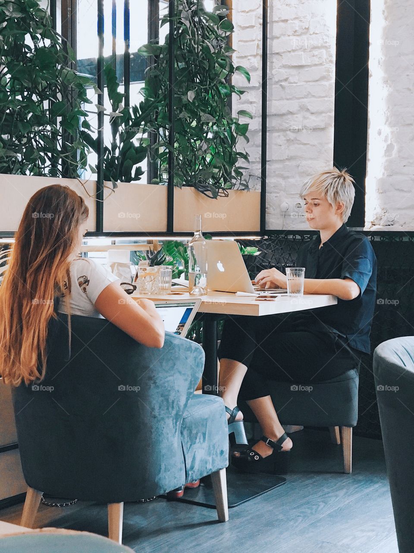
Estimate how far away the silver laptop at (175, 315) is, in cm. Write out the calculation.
Edges: (154, 303), (200, 303)
Real span ≈ 17.3 cm
Span in the image = 200 - 154 = 46 px
Focal length ≈ 650 px
Depth = focal length * real span / span in the image = 650 * 17.3 / 46 = 244.5 cm
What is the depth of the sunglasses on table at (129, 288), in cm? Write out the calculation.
Edges: (120, 286), (136, 286)
Real span ≈ 6.4 cm
Span in the image = 136 - 120 = 16 px
Depth = focal length * real span / span in the image = 650 * 6.4 / 16 = 260.0 cm
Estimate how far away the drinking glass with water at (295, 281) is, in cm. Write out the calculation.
Edges: (295, 267), (295, 296)
Real span ≈ 12.7 cm
Span in the image = 296 - 267 = 29 px
Depth = focal length * real span / span in the image = 650 * 12.7 / 29 = 284.7 cm
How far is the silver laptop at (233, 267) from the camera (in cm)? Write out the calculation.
Edges: (230, 240), (230, 292)
Real span ≈ 23.1 cm
Span in the image = 292 - 240 = 52 px
Depth = focal length * real span / span in the image = 650 * 23.1 / 52 = 288.8 cm
